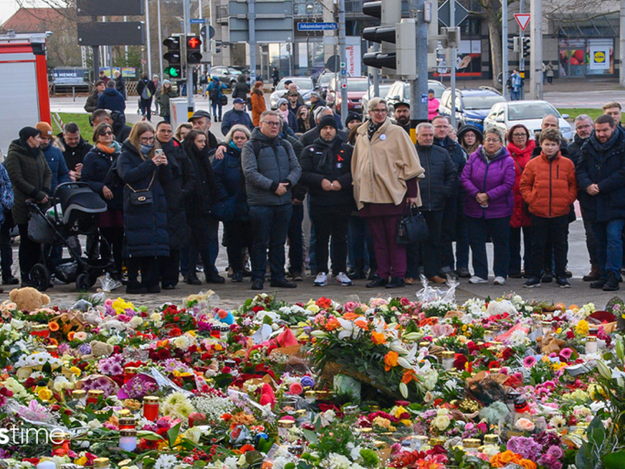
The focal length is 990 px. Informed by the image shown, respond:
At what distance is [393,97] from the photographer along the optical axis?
30.8 meters

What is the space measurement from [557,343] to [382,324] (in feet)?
5.16

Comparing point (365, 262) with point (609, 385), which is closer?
point (609, 385)

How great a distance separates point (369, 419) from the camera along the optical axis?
5.07 meters

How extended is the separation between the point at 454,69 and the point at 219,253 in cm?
1179

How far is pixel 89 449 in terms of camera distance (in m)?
4.62

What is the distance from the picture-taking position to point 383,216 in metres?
11.2

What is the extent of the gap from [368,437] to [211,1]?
241 ft

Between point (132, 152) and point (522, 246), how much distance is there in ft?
20.2

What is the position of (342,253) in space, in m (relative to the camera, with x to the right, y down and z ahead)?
(0.35, 0.23, 11.74)

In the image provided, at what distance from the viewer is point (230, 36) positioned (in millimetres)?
28122

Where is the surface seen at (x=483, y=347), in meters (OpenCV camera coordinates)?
(1.13, 0.75, 6.50)

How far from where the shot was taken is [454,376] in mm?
5746

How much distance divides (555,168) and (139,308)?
17.4 feet

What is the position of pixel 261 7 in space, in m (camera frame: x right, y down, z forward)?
(-1.54, -6.90, 29.99)

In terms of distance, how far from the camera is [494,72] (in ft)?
193

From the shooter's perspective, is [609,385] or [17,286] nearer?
[609,385]

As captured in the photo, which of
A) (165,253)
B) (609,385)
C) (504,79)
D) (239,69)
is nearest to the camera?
(609,385)

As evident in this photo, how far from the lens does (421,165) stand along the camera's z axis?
11441mm

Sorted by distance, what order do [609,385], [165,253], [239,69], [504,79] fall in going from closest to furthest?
[609,385]
[165,253]
[504,79]
[239,69]

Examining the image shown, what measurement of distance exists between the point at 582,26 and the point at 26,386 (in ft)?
214

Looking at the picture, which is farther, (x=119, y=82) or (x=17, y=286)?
(x=119, y=82)

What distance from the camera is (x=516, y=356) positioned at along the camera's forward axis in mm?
6327
